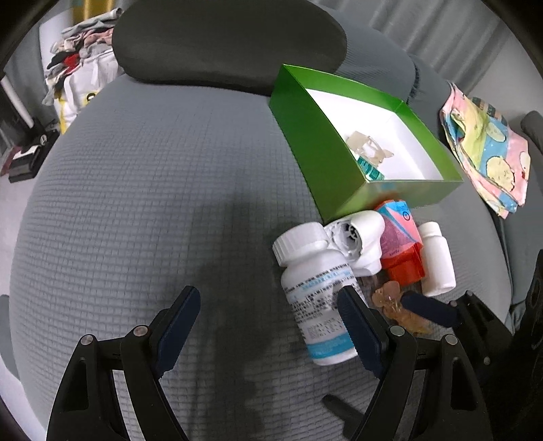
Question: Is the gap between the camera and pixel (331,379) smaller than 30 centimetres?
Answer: Yes.

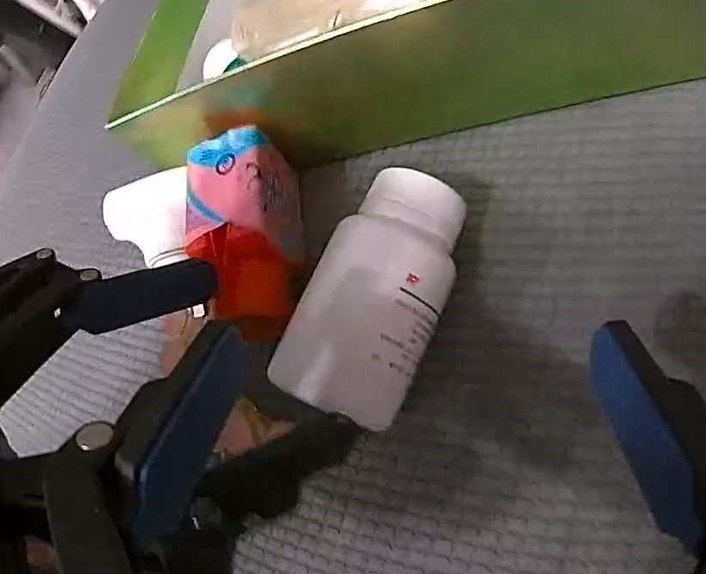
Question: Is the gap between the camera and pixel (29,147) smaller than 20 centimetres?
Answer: No.

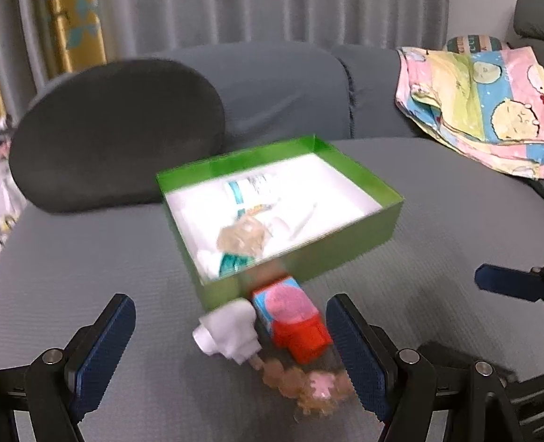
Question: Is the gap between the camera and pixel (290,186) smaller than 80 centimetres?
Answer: Yes.

